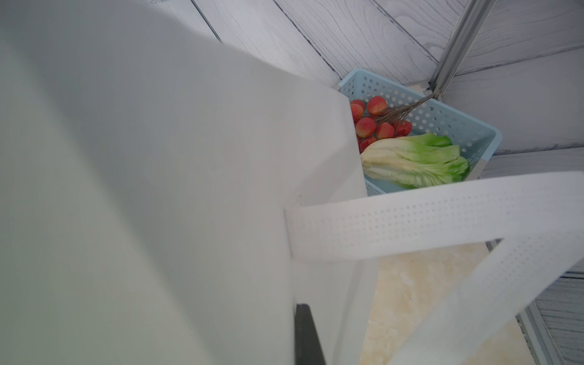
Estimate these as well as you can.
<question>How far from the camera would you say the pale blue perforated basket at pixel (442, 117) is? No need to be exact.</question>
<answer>Depth: 0.38 m.</answer>
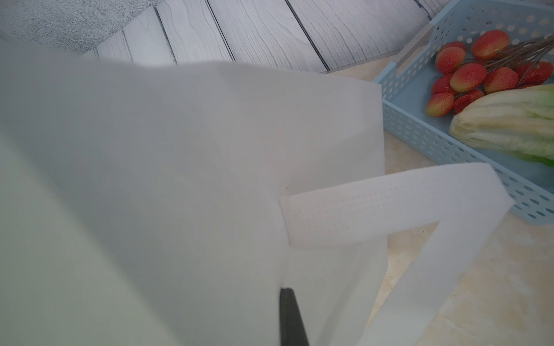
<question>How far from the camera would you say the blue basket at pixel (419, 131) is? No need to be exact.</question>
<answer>Depth: 0.29 m.</answer>
